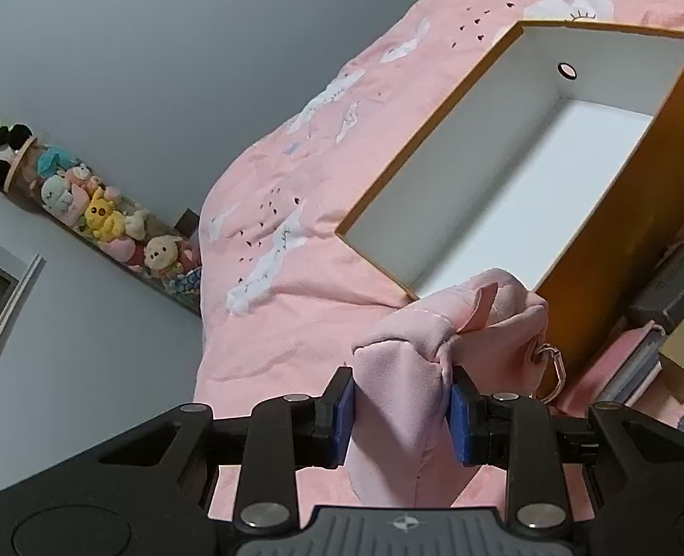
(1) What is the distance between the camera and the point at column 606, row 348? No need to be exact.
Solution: It's about 0.28 m away.
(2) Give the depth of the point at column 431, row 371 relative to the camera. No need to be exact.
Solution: Somewhere near 0.13 m.
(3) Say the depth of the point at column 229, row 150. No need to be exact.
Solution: The depth is 1.91 m.
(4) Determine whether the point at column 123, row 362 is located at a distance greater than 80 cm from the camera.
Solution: yes
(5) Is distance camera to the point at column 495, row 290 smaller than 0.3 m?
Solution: yes
